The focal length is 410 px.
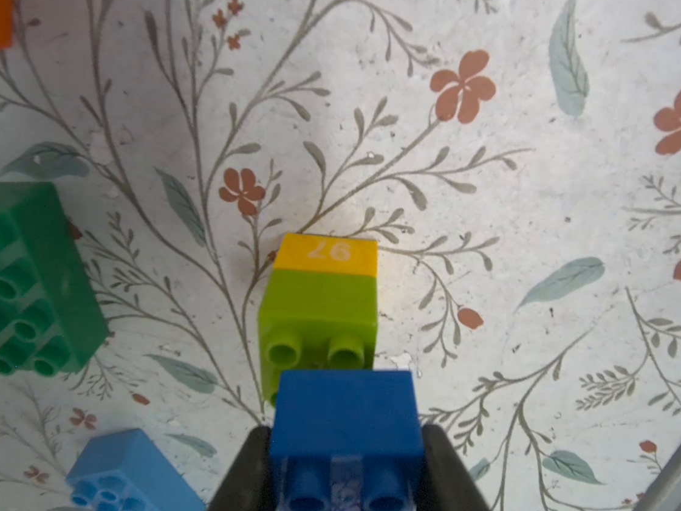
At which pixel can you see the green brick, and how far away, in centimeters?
[13, 278], 12.8 centimeters

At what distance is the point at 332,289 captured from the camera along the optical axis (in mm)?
117

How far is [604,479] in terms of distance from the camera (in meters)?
0.185

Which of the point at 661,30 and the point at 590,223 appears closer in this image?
the point at 661,30

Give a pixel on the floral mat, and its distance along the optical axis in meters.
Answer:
[528, 14], 0.093 meters

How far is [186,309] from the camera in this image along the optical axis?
15.7 centimetres

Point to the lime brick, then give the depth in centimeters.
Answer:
[318,316], 11.0 centimeters

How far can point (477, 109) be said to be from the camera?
0.107 m

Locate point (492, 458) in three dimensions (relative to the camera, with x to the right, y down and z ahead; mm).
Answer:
(68, 83, 186)

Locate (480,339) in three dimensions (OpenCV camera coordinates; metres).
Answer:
(0.051, 0.028, 0.150)

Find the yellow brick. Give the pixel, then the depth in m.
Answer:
(325, 254), 0.126 m

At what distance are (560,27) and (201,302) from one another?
5.47 inches

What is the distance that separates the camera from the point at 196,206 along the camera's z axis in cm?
13.3

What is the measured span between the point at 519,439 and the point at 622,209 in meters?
0.105

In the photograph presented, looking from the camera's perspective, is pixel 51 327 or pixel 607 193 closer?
pixel 607 193

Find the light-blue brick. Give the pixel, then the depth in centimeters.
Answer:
[130,492], 19.7 centimeters

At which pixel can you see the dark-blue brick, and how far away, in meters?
(345, 462), 0.081 meters

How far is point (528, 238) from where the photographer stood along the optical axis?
126 mm

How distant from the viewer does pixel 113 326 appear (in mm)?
167

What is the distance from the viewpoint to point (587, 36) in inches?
3.71

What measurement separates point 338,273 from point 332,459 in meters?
0.051

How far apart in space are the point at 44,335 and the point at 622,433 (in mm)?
221

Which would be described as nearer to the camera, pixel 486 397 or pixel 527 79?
pixel 527 79
